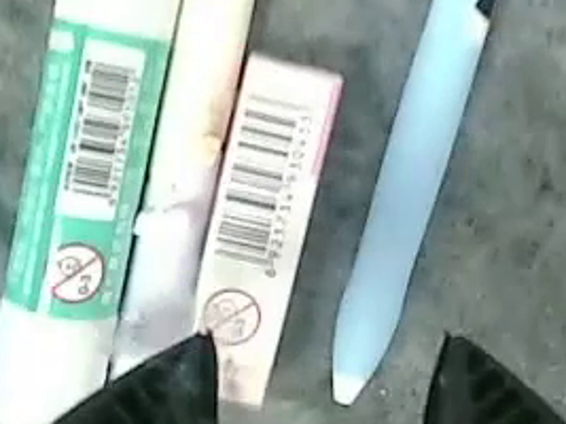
### Estimate the true distance between the glue stick at <81, 187> and the eraser box at <266, 219>. I need it in metres. Roughly is fine. Tell me briefly.
0.03 m

### Distance, the spot at pixel <15, 68> to the blue pen at <465, 51> in metres? Roughly is fine. Answer in a sentence.
The distance is about 0.08 m.

### Say the depth of the blue pen at <465, 51>. I need it in metres. Roughly is fine. Answer in a sentence.
The camera is 0.16 m from the blue pen at <465, 51>.

### Compute the norm of the vector from the spot at pixel <270, 289> to the spot at pixel <119, 418>. I need it in metres. Roughly is fine. Tell me briefly.
~0.05 m

### Compute the depth of the glue stick at <81, 187> in camera coordinates. I need it in metres. Roughly is fine. Tell me briefly.
Depth: 0.16 m.

### Find the distance between the eraser box at <266, 219> and the camera. I need it in metres. Roughly is fine. Tell me briefly.
Maybe 0.16 m.

### Which of the two, the spot at pixel <119, 418> or the spot at pixel <15, 68>, is further from the camera? Tell me briefly.
The spot at pixel <15, 68>, I'd say.

